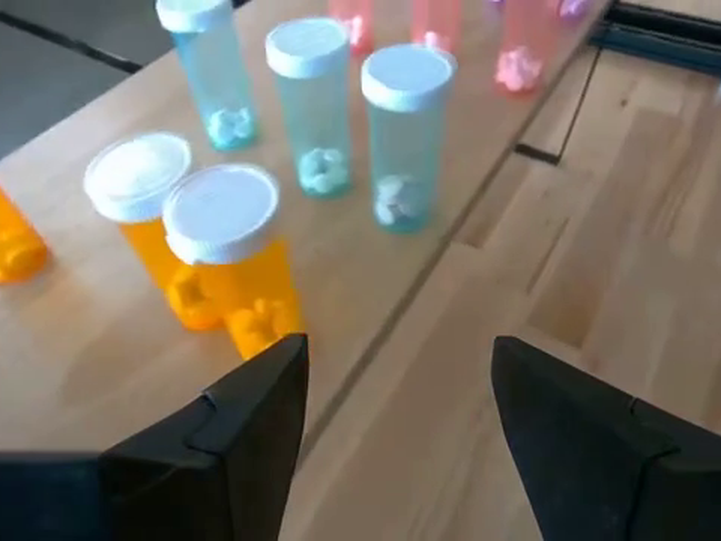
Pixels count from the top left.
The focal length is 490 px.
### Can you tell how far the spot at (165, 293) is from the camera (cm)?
Around 15.4 cm.

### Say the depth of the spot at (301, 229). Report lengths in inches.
Around 7.4 in.

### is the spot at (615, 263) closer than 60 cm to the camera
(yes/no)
Yes.

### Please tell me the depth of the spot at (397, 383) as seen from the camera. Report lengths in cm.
Around 30.6 cm.

